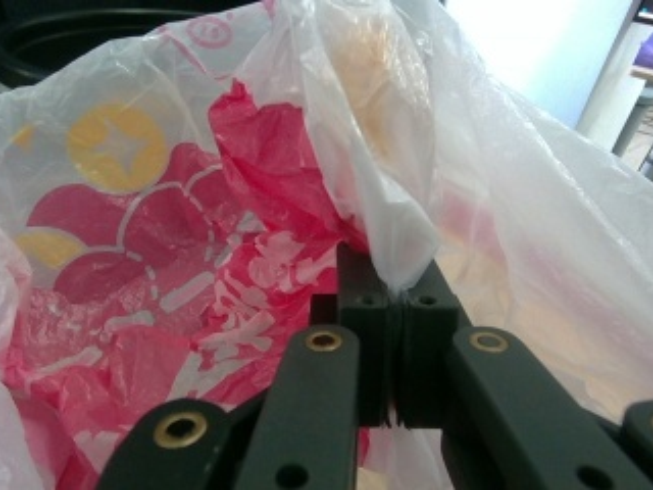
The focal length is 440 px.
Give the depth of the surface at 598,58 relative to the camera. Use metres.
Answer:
1.54 m
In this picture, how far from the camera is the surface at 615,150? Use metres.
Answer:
2.27 m
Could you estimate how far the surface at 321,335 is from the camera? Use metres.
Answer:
0.08 m
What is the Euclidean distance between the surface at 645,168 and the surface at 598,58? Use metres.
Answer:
0.45 m
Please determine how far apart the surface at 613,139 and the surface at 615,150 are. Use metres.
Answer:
0.12 m
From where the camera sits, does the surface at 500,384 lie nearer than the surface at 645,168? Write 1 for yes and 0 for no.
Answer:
1
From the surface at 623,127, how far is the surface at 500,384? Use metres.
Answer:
2.67 m
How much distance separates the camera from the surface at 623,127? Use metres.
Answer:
2.19 m
